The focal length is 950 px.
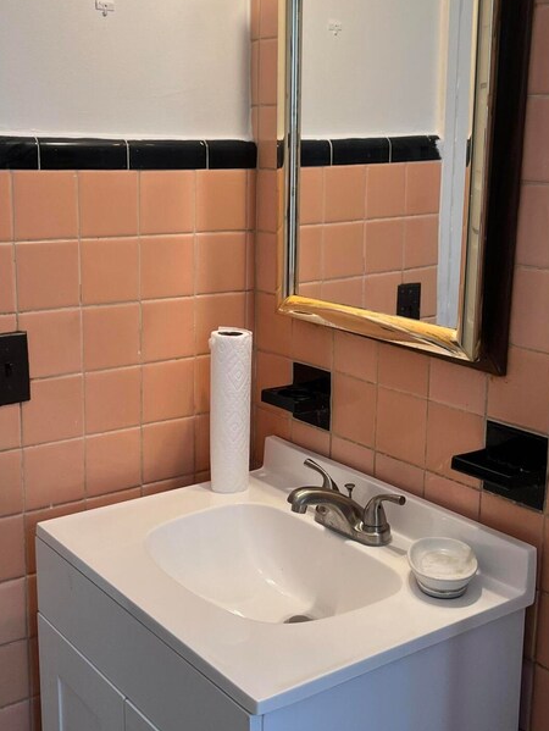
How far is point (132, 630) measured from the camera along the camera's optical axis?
1.28 m

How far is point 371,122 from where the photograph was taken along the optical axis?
1.43m

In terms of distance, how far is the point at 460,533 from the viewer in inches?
53.8

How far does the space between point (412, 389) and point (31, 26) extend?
80 cm

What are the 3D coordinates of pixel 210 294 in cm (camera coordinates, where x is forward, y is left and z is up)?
(170, 11, 13)

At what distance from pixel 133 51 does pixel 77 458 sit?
674mm

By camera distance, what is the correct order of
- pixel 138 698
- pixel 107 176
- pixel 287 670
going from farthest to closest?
pixel 107 176, pixel 138 698, pixel 287 670

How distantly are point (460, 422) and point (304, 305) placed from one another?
0.35m

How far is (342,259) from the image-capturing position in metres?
1.52

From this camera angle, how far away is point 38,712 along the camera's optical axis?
1623 mm

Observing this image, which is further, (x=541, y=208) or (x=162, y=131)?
(x=162, y=131)

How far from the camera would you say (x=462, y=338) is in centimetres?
130

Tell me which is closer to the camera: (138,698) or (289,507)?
(138,698)

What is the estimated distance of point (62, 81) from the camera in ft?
4.82

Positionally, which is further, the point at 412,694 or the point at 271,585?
the point at 271,585

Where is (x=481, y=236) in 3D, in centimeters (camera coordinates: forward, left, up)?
(126, -27, 17)

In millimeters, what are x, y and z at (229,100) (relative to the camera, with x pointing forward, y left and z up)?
(1659, 78, 464)

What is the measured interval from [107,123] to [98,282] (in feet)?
0.84

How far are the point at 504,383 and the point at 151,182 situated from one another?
0.68m

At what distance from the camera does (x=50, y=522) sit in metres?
1.52

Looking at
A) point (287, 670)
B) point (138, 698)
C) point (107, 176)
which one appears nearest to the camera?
point (287, 670)

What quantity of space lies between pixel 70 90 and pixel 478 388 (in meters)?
0.77

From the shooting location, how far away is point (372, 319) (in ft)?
4.78
